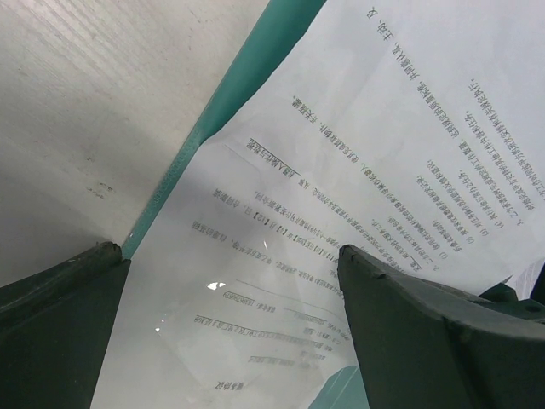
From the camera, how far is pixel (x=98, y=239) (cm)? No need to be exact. It's 14 cm away.
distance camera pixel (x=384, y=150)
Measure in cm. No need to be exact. About 22 cm.
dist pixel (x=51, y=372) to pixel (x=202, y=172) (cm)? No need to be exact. About 9 cm apart.
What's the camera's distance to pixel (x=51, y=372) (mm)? Roughly 89 mm.
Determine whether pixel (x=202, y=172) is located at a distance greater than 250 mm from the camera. no
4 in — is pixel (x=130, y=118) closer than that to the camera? no
